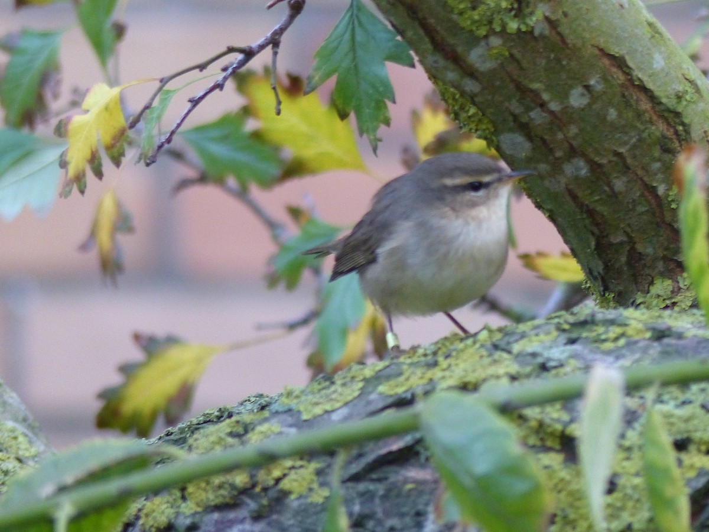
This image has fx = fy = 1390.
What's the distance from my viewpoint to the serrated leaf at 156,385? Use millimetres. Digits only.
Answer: 448
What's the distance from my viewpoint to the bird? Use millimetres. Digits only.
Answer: 449
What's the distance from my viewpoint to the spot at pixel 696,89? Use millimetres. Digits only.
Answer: 359
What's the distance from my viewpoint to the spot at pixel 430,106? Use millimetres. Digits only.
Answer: 455
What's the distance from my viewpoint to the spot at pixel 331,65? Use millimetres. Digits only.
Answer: 370
